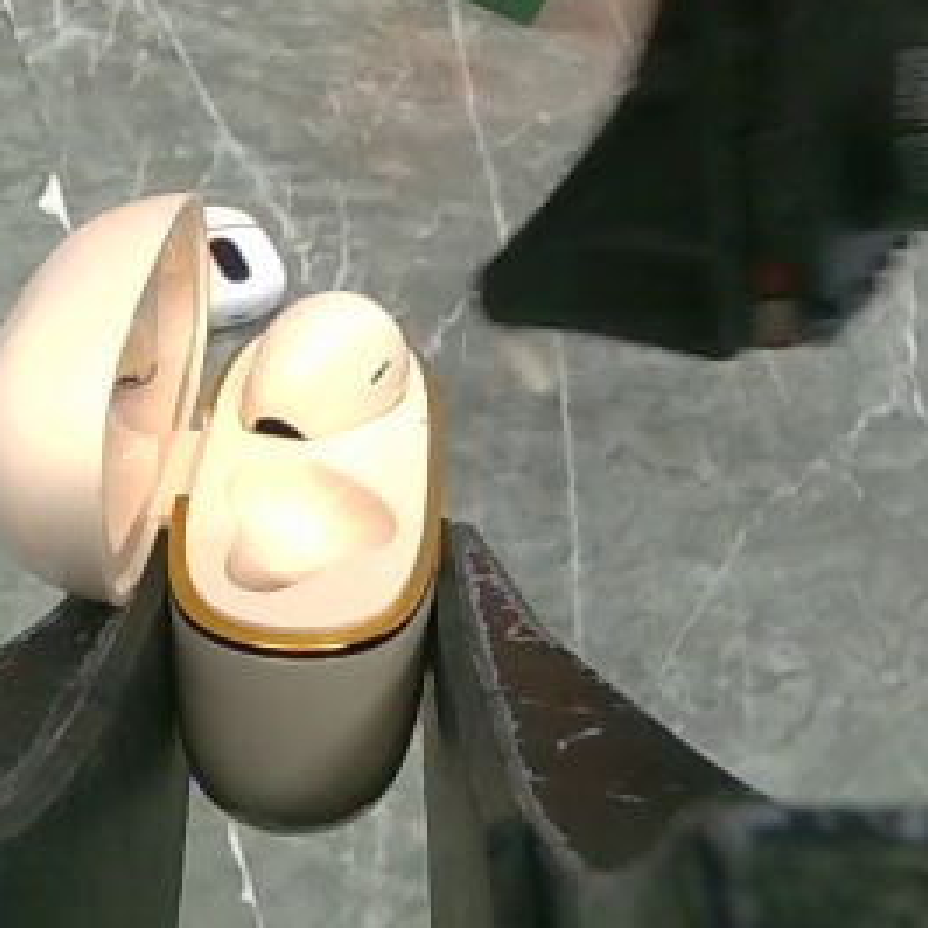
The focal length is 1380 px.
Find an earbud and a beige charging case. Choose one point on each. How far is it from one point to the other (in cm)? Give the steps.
Earbud: at (330, 365), depth ≈ 12.9 cm
Beige charging case: at (306, 541), depth ≈ 11.5 cm
Offset across the image ≈ 1.5 cm
Depth offset = 12.9 − 11.5 = 1.4 cm
Total distance = √(offset across the image² + depth offset²) = √(1.5² + 1.4²) = 2.1 cm
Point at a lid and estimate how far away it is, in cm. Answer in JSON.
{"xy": [89, 383], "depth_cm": 10.6}
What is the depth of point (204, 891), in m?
0.367
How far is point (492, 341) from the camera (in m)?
0.552
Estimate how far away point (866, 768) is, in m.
0.509
